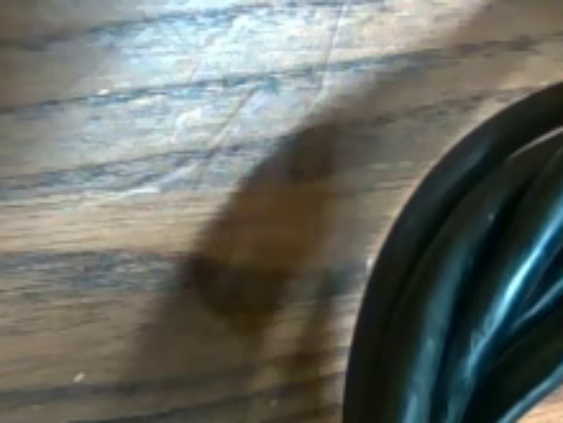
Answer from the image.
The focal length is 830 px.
How far back from the lens is pixel x=60, y=175? [meters] No need to be exact. Leave out the unit.
0.08
camera to pixel x=502, y=229 distance pls
[meters] No need to be exact. Leave out the unit.
0.08
Find the depth of pixel x=144, y=414. [meters] No need to be exact. Leave out the unit.
0.10
I want to know how far pixel x=60, y=175 is from pixel x=144, y=414. [meters] No need to be exact. Leave out the unit.
0.03
Estimate the distance between the camera and pixel x=175, y=388. [meters] No need to be exact. Leave out the unit.
0.10
Give the depth of pixel x=121, y=326 relative to the camera. [meters] No need to be exact. Leave out the unit.
0.09
How far off is pixel x=326, y=401 from whoever took this picture? [meters] No need to be exact. Leave out the unit.
0.11
So how far away from us is pixel x=298, y=321 in this picture? [meters] No need to be exact. Leave out the unit.
0.10
